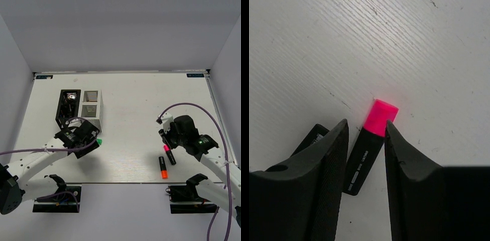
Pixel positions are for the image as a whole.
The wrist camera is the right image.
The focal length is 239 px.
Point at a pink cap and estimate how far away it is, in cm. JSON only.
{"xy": [380, 116], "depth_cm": 24.3}
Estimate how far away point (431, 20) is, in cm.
24.7
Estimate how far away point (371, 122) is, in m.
0.244
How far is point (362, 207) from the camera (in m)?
0.267
